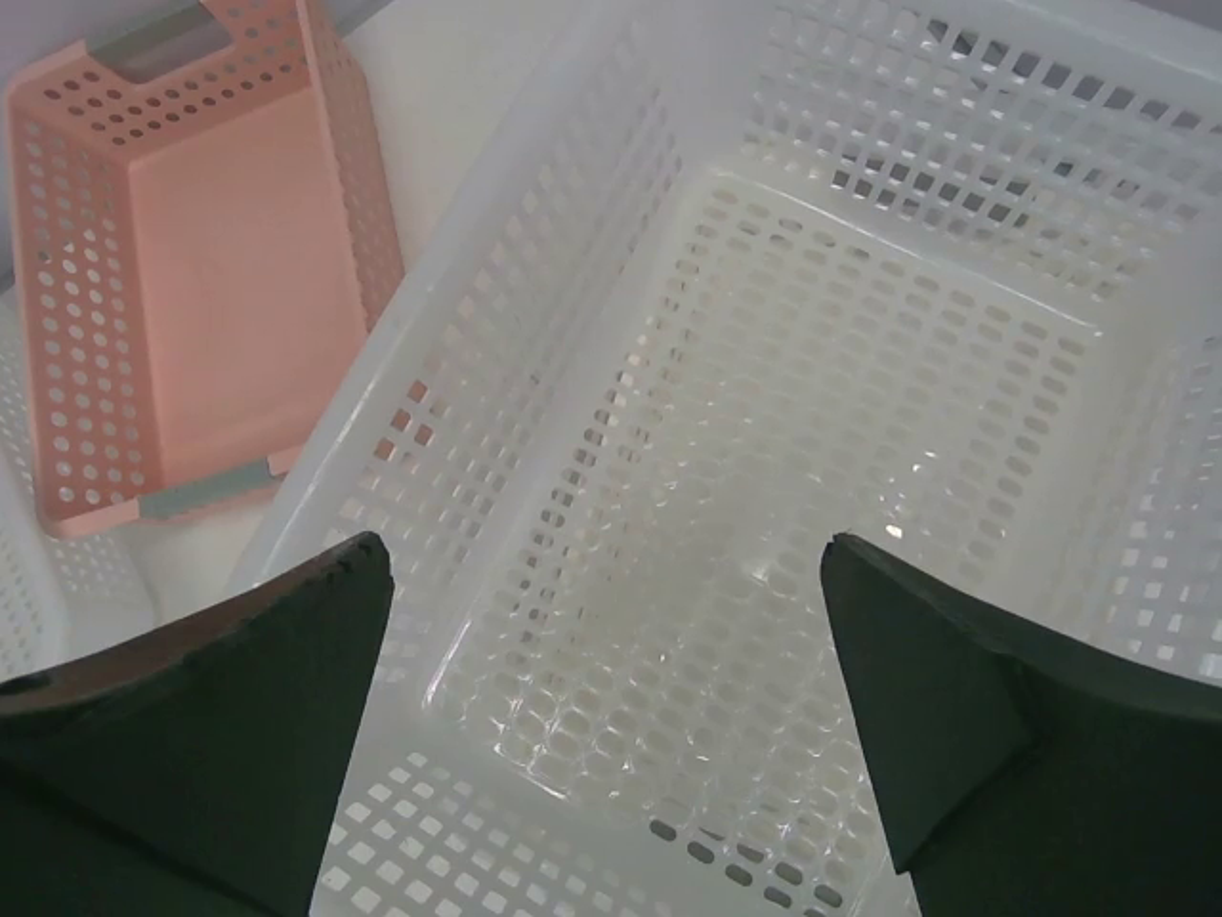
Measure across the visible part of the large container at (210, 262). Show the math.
Real size ≈ 21.9 cm
Opposite edges: (17, 277), (398, 243)
Apparent size = √((398 - 17)² + (277 - 243)²) = 383 px
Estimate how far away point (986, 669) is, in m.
0.086
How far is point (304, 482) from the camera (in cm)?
22.2
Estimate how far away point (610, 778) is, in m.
0.340
